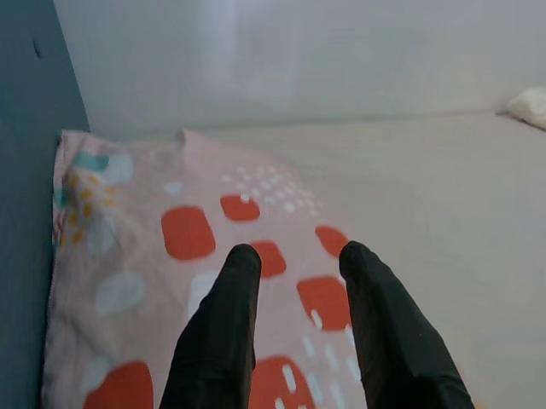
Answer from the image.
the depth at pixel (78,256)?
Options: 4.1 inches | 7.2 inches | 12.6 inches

12.6 inches

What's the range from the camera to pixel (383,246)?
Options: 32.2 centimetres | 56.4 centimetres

56.4 centimetres

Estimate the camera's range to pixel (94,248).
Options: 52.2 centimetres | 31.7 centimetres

31.7 centimetres

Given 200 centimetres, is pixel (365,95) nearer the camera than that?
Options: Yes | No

Yes

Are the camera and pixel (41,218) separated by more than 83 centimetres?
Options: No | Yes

No

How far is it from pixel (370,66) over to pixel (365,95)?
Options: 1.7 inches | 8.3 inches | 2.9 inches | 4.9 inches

2.9 inches

